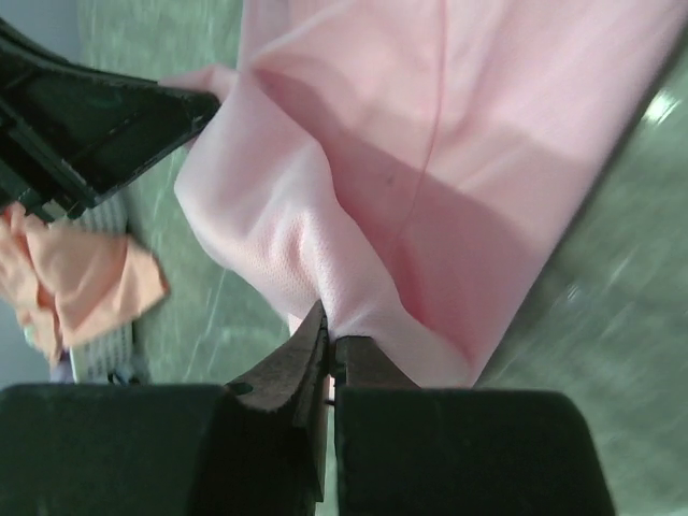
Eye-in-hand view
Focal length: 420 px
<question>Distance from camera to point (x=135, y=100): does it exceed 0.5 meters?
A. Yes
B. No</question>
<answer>B</answer>
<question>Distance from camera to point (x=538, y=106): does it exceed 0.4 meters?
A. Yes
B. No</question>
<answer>B</answer>
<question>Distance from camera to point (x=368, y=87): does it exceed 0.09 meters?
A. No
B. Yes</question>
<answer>B</answer>
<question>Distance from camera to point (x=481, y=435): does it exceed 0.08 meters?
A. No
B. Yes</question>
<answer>A</answer>
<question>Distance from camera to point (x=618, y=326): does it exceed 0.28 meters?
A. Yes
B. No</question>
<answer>B</answer>
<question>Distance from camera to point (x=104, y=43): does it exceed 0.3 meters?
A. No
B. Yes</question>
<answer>B</answer>
